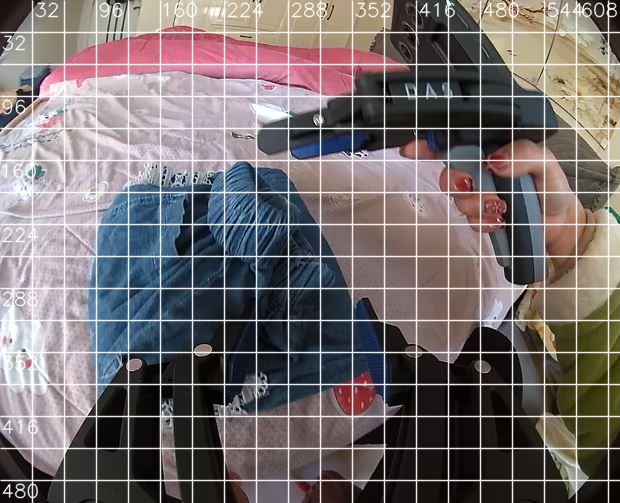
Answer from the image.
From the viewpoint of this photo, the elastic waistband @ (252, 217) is 5.0 inches away.
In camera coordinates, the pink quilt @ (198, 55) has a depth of 18.5 inches.
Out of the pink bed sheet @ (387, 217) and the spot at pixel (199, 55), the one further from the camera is the spot at pixel (199, 55).
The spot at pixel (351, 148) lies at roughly 6.4 inches from the camera.
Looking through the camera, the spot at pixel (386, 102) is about 3.0 inches away.
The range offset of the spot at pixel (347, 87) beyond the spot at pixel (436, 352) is 19.3 inches.
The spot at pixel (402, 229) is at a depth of 11.6 inches.
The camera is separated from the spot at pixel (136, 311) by 4.0 inches.
